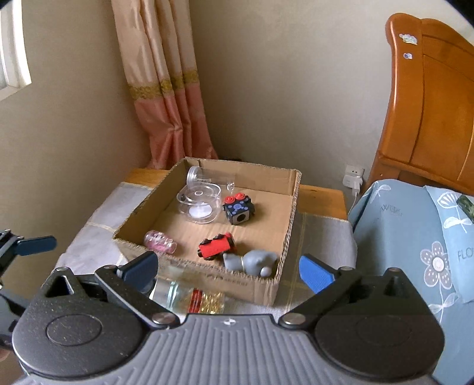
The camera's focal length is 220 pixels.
Sorting the cube toy and the small bottle seen at (159, 241) by pixel x in descending order, which comes first, the small bottle seen at (159, 241) or the cube toy? The cube toy.
If the photo were rotated a quarter turn counterclockwise, would the small bottle seen at (159, 241) end up nearer the top or bottom? Bottom.
